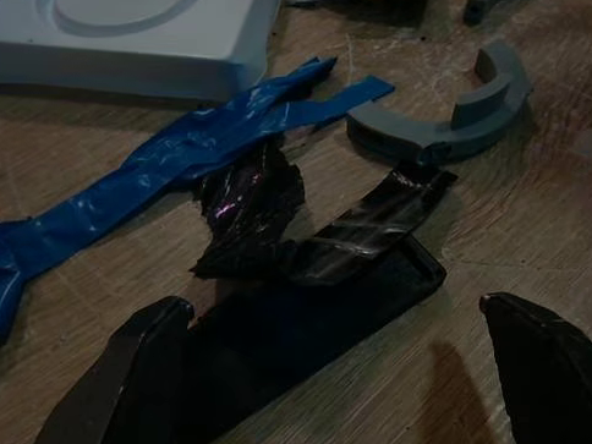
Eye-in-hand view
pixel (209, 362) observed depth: 4.7 in
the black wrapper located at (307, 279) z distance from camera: 4.9 in
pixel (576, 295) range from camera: 5.1 in
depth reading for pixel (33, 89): 7.5 in
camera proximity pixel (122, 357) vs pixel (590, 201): pixel (122, 357)
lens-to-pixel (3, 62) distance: 7.3 in
